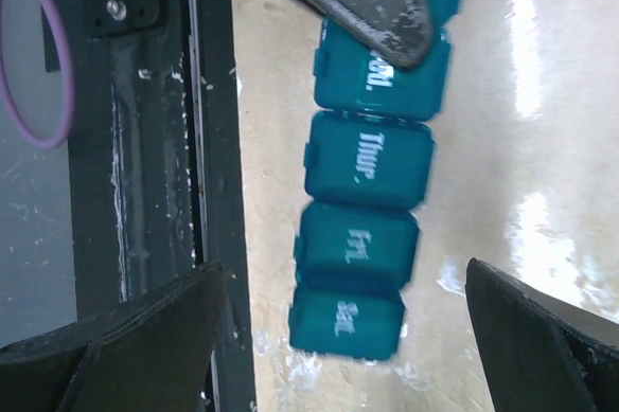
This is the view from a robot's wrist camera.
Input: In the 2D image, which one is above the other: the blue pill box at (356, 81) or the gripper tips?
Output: the blue pill box at (356, 81)
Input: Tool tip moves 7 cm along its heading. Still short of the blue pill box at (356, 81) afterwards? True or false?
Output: false
